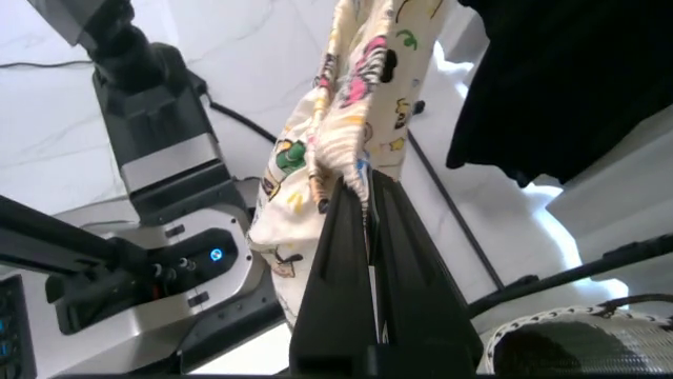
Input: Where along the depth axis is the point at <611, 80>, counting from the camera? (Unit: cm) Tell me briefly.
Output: The point at <611, 80> is at a depth of 56.5 centimetres.
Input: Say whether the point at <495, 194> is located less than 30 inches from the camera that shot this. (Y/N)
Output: N.
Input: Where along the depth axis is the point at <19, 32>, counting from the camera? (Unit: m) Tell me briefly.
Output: The range from the camera to the point at <19, 32> is 1.178 metres.
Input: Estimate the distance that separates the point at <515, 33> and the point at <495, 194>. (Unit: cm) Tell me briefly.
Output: The point at <495, 194> lies at a distance from the point at <515, 33> of about 74.7 centimetres.
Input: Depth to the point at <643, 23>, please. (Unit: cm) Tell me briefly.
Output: From the lens, the point at <643, 23> is about 49.0 centimetres away.
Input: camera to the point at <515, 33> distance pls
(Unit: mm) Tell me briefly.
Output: The z-distance from the camera to the point at <515, 33> is 530 millimetres.
